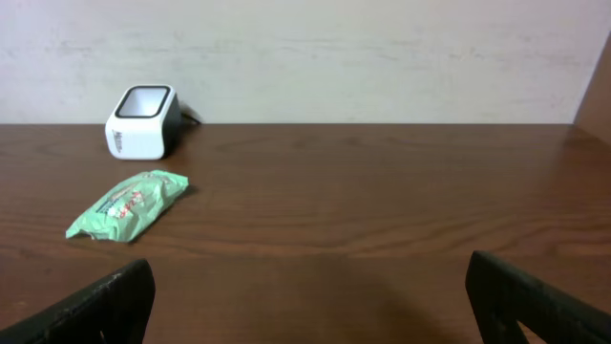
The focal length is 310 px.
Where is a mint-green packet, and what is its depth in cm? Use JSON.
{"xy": [126, 210], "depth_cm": 33.0}
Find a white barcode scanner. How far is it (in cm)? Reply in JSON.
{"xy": [143, 124], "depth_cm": 46.0}
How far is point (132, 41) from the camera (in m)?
0.531
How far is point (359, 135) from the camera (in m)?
0.565
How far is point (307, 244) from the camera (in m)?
0.330
